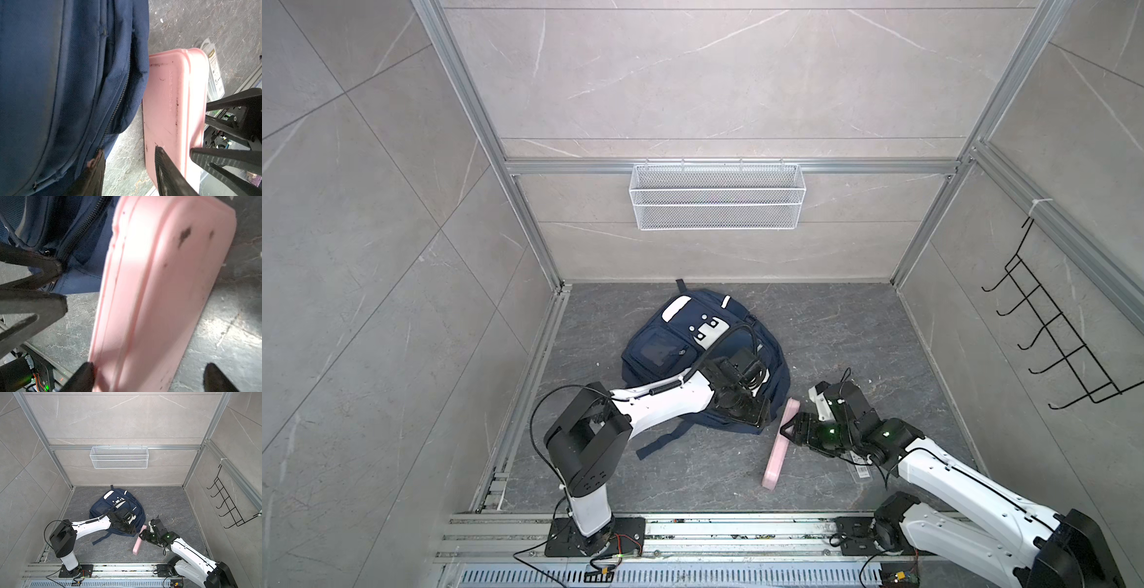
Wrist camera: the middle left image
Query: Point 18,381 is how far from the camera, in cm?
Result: ~42.5 cm
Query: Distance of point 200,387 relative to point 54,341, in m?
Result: ~0.298 m
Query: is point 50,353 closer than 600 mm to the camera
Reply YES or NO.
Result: YES
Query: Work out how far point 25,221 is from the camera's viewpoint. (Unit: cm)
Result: ~18.5 cm
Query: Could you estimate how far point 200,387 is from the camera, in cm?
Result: ~16.4 cm
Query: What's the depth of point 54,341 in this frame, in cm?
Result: ~37.0 cm
